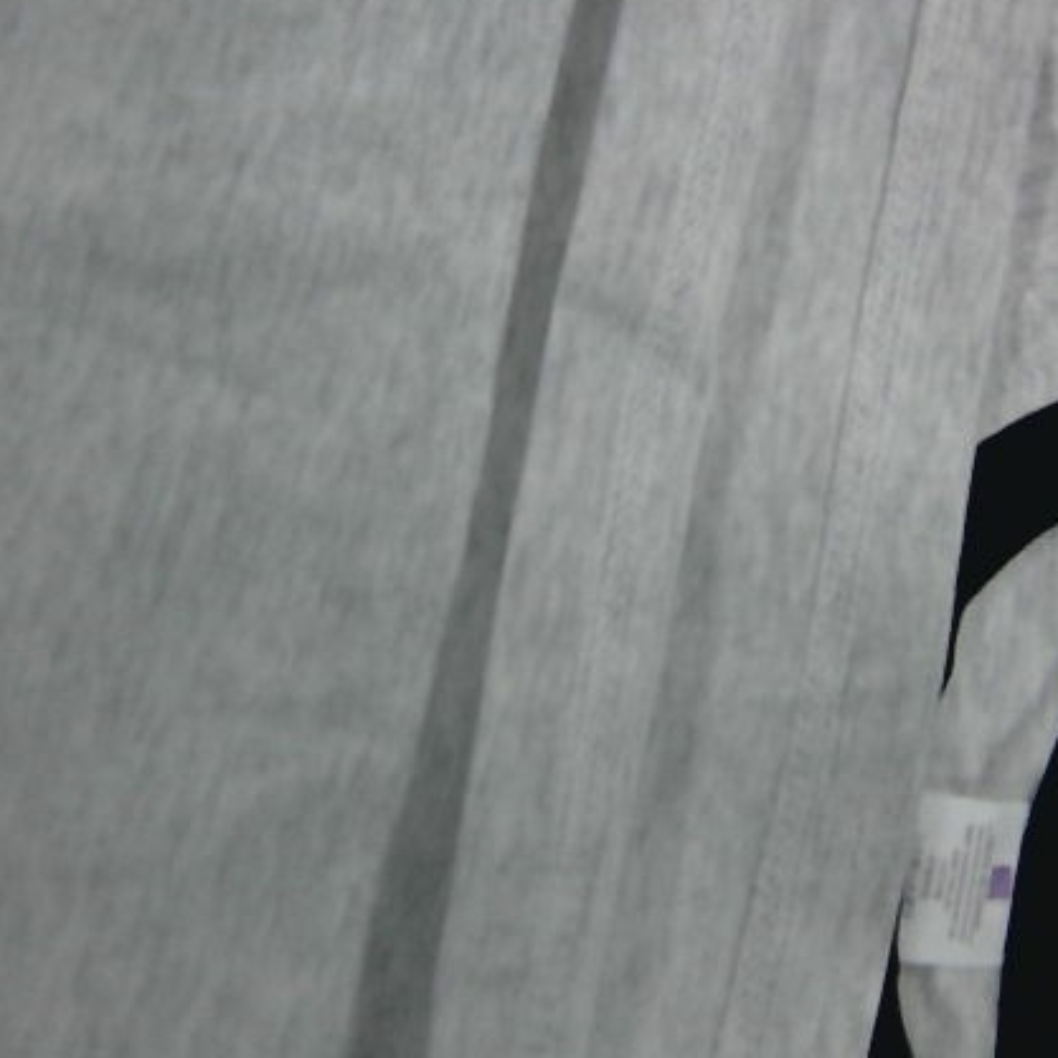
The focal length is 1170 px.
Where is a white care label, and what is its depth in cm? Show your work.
Pixel: (967, 856)
Edges: (947, 965), (976, 800)
Size in the image = sqrt((976 - 947)^2 + (965 - 800)^2) = 168 px
True size: about 2.6 cm
Depth = focal length * true size / size in the image = 1170 * 2.6 / 168 = 18.1 cm
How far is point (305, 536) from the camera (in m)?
0.16
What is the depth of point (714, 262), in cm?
18.2
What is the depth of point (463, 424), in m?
0.17
